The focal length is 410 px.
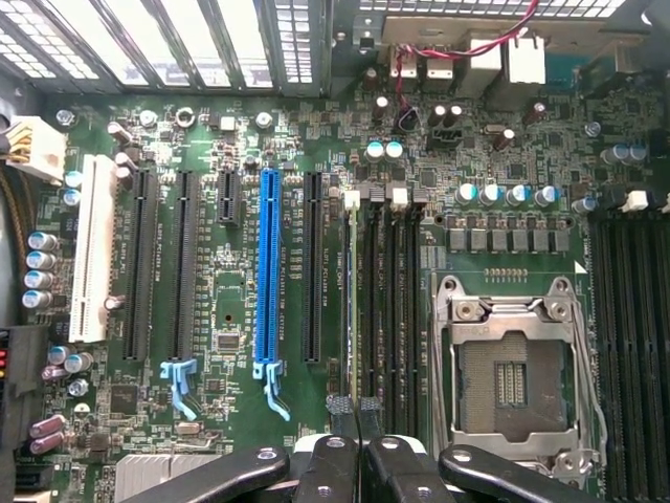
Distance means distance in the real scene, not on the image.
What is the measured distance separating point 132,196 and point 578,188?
22.6 cm

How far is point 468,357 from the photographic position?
0.196 m

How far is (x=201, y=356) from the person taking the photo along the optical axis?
7.73 inches

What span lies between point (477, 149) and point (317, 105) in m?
0.086

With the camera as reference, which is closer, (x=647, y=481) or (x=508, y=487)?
(x=508, y=487)

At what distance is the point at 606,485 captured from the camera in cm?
19.4

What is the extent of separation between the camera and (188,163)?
0.207 meters

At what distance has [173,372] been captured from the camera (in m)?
0.181

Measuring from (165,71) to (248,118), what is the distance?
43mm

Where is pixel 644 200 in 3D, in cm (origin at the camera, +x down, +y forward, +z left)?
(-2.6, 19.2, -14.6)

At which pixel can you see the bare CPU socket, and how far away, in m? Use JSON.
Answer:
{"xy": [512, 367], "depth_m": 0.197}

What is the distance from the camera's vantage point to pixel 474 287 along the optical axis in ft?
0.668

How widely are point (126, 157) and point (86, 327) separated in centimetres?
8.1

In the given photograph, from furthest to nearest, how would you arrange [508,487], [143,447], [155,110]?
1. [155,110]
2. [143,447]
3. [508,487]

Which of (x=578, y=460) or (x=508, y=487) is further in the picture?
(x=578, y=460)

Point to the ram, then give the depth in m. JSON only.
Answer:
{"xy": [354, 293], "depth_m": 0.193}

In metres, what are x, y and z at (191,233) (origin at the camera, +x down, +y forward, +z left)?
(-0.011, 0.195, 0.068)

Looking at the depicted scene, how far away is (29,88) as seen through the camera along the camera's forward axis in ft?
0.664

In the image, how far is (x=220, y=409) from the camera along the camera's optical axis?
0.193m
